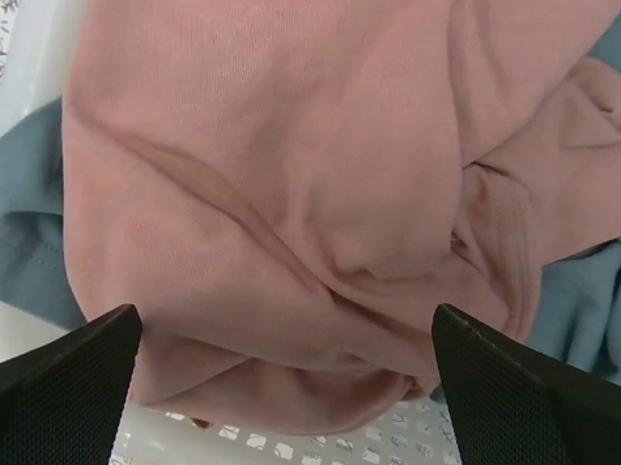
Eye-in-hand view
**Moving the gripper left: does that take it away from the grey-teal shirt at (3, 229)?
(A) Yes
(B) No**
B

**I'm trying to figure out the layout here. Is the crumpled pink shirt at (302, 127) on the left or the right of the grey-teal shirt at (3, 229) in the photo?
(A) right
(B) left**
A

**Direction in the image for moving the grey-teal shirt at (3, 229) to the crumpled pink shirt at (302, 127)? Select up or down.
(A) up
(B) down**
A

